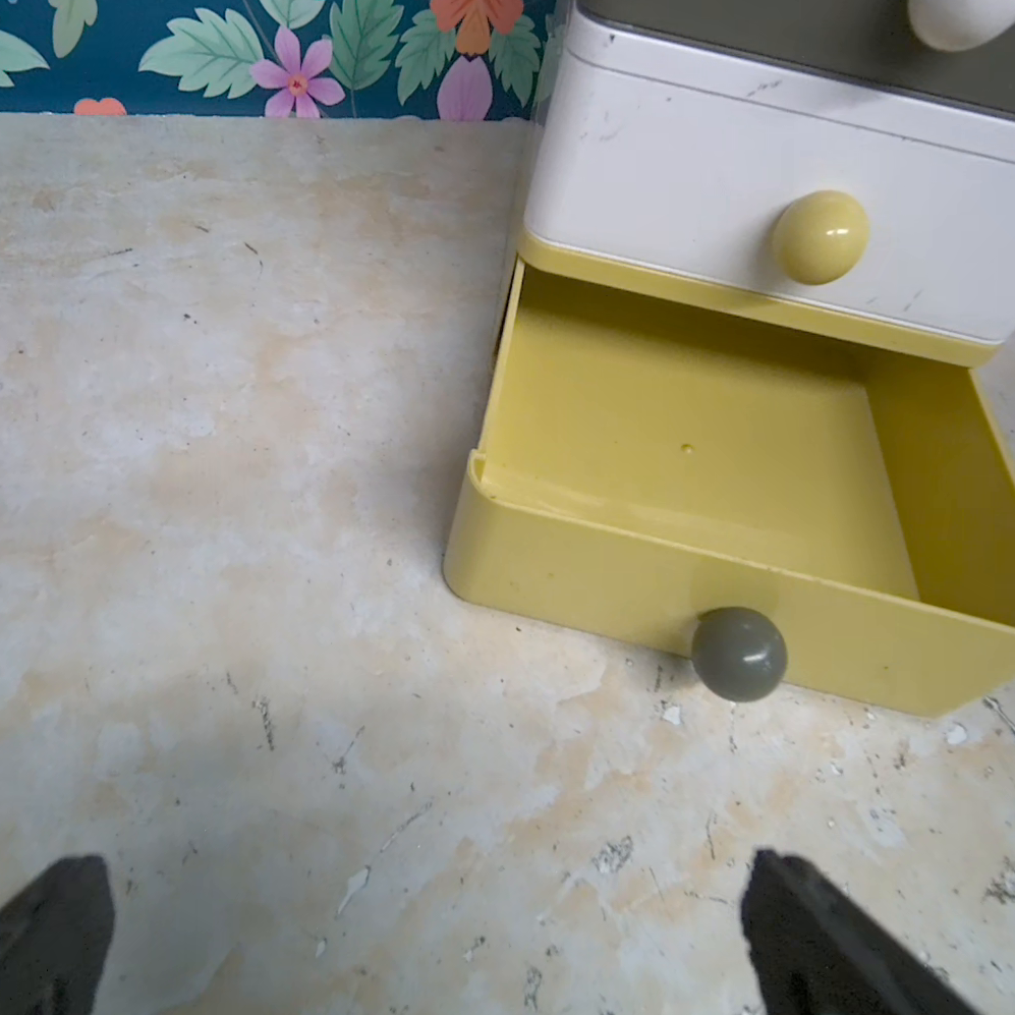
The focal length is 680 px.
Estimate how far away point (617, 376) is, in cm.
33.9
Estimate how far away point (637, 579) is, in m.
0.23
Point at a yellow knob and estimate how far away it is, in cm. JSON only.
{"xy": [823, 226], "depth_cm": 22.6}
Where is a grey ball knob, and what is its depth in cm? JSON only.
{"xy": [734, 645], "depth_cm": 21.6}
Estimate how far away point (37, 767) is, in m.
0.20
